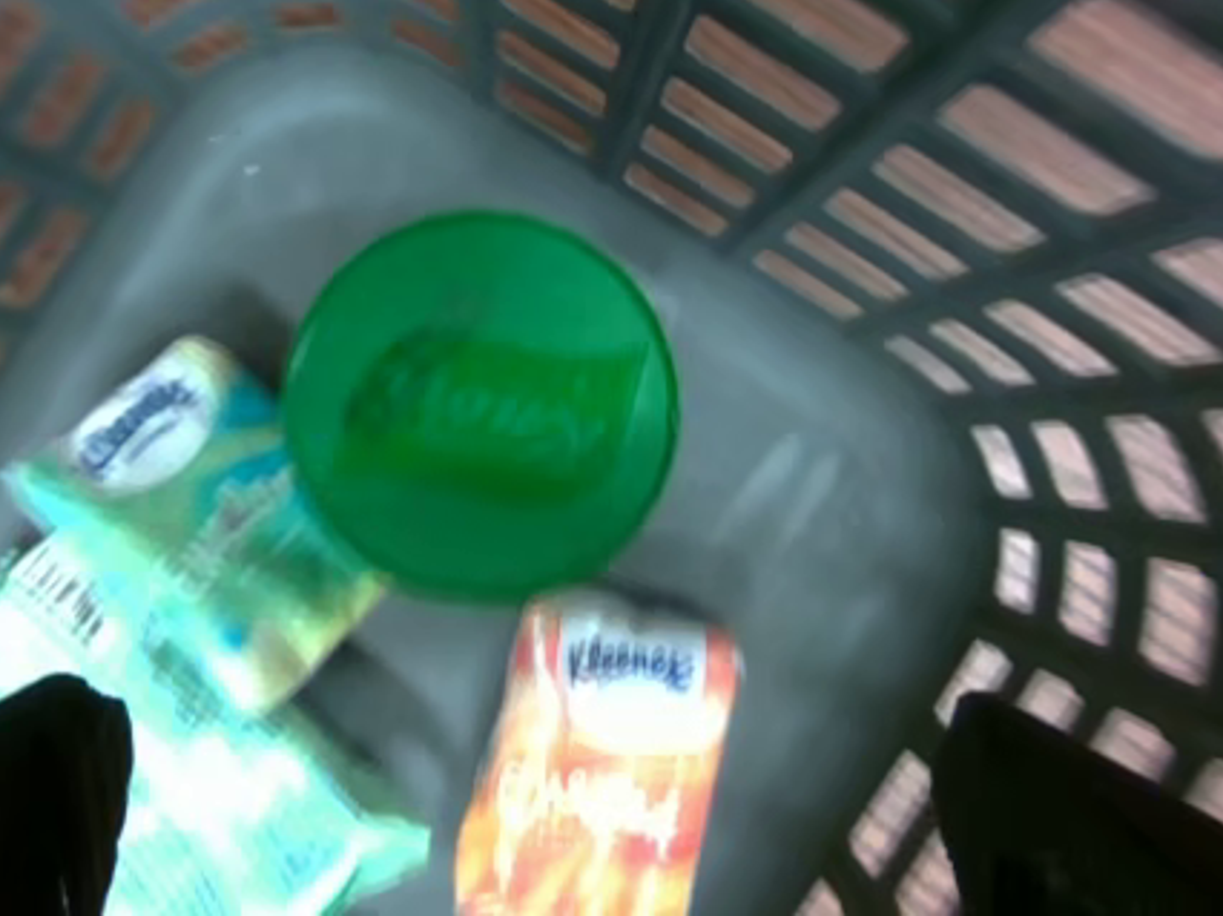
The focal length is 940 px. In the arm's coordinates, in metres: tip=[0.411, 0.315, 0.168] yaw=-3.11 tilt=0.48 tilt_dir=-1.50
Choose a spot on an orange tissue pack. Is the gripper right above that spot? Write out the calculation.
Orange tissue pack: at (589, 748)
Spot straight below the gripper: (521, 611)
Error right in the image ~ 0.015 m
Error up in the image ~ -0.041 m
Image right, in the arm's axes = (cos(yaw), sin(yaw)) = (cos(-3.11), sin(-3.11)) = (-1.000, -0.032)
Image up, in the arm's axes = (-sin(yaw), cos(yaw)) = (0.032, -1.000)
Move = error right * image right + error up * image up = 0.015 * (-1.000, -0.032) + (-0.041) * (0.032, -1.000) = (-0.016, 0.041) m
Target = tip + move = (0.411, 0.315) + (-0.016, 0.041) = (0.395, 0.356) m
Length of the move = sqrt((-0.016)**2 + 0.041**2) = 0.044 m
Lined up (within 0.02 m)? 0.044 >= 0.02, so no
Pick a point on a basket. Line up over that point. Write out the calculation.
Basket: at (1207, 170)
Spot straight below the gripper: (521, 611)
Error right in the image ~ 0.077 m
Error up in the image ~ 0.060 m
Image right, in the arm's axes = (cos(yaw), sin(yaw)) = (cos(-3.11), sin(-3.11)) = (-1.000, -0.032)
Image up, in the arm's axes = (-sin(yaw), cos(yaw)) = (0.032, -1.000)
Move = error right * image right + error up * image up = 0.077 * (-1.000, -0.032) + 0.060 * (0.032, -1.000) = (-0.075, -0.062) m
Target = tip + move = (0.411, 0.315) + (-0.075, -0.062) = (0.336, 0.253) m
Length of the move = sqrt((-0.075)**2 + (-0.062)**2) = 0.097 m
Lined up to begin with (within 0.02 m)? 0.097 >= 0.02, so no
